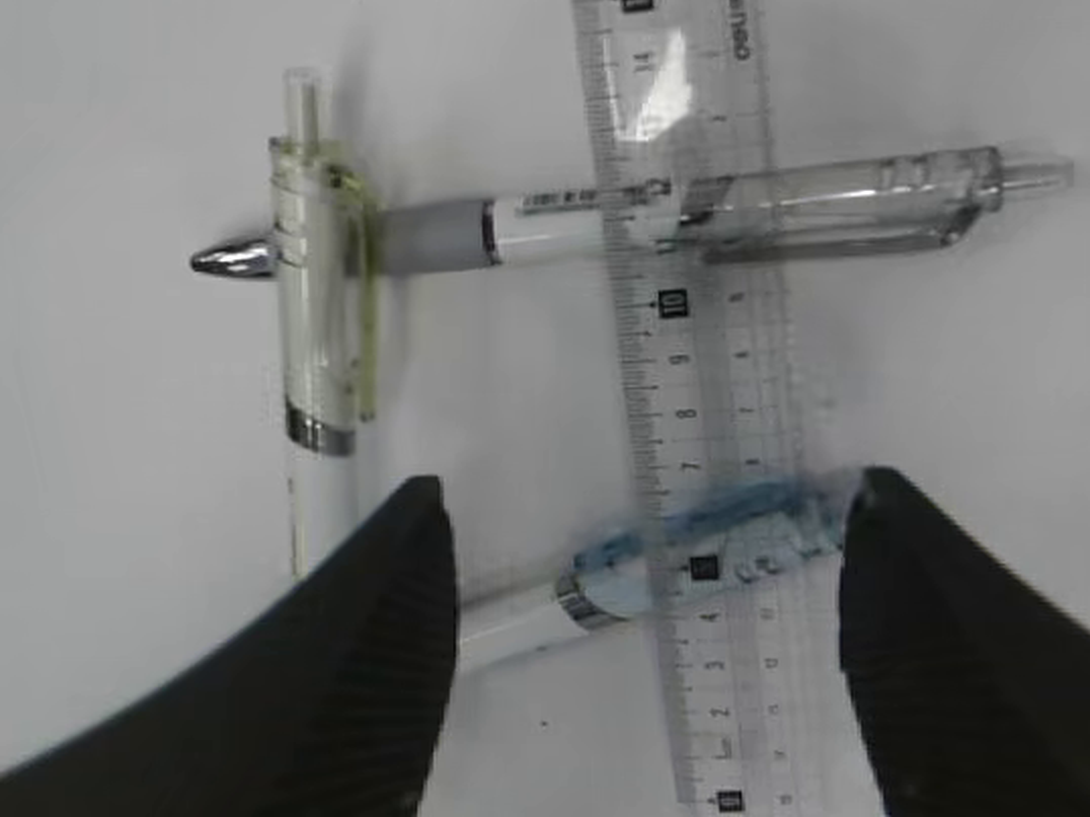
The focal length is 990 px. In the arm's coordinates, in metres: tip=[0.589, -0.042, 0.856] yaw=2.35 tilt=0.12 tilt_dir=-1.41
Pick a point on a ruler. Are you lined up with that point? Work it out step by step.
Ruler: at (669, 41)
Where the gripper would land: (668, 319)
Offset right in the image ≈ -0.001 m
Offset up in the image ≈ 0.047 m
Image right, in the arm's axes = (cos(yaw), sin(yaw)) = (cos(2.35), sin(2.35)) = (-0.703, 0.711)
Image up, in the arm's axes = (-sin(yaw), cos(yaw)) = (-0.711, -0.703)
Move = offset right × image right + offset up × image up = -0.001 × (-0.703, 0.711) + 0.047 × (-0.711, -0.703) = (-0.033, -0.034) m
Goal = tip + move = (0.589, -0.042) + (-0.033, -0.034) = (0.556, -0.076) m
Distance to move = √((-0.033)² + (-0.034)²) = 0.047 m
Lined up (within 0.02 m)? 0.047 ≥ 0.02, so no
